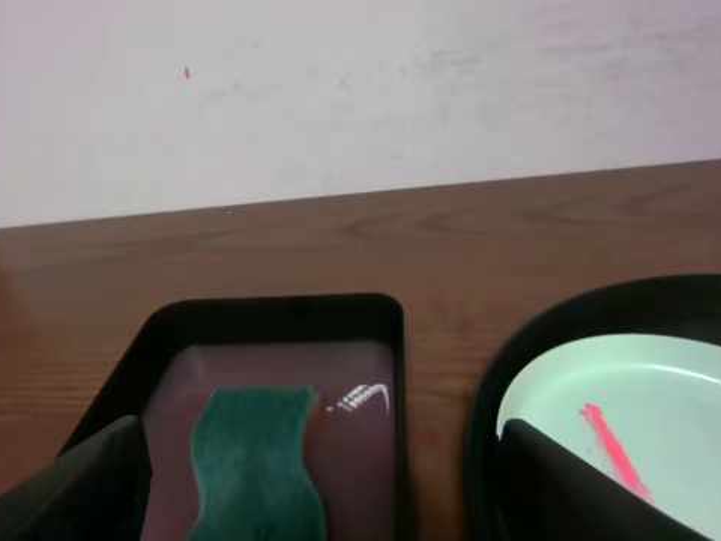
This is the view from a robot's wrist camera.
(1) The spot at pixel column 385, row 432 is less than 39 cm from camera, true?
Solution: yes
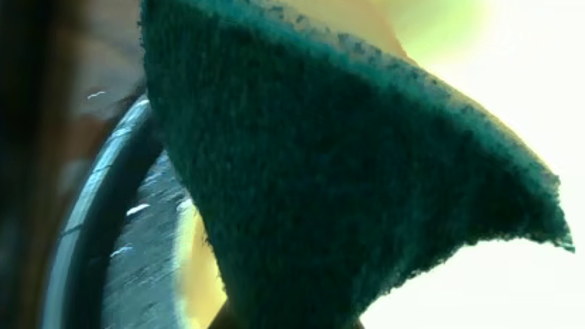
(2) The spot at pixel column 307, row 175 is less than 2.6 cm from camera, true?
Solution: no
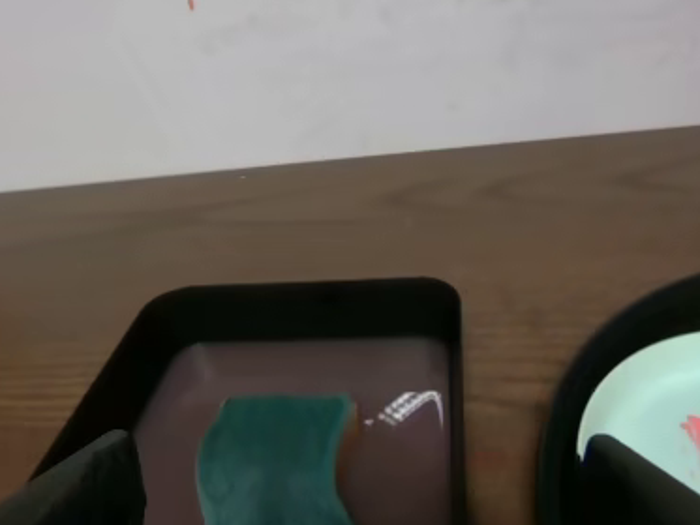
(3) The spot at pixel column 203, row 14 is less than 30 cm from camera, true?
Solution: no
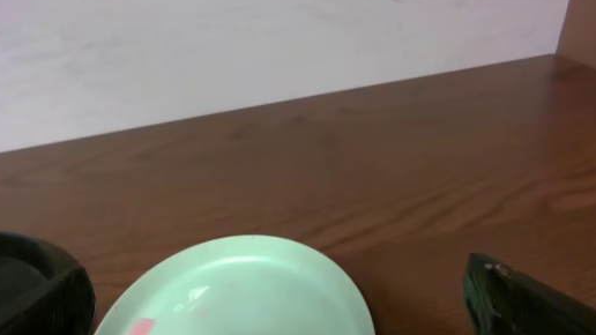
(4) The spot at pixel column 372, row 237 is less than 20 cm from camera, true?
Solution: no
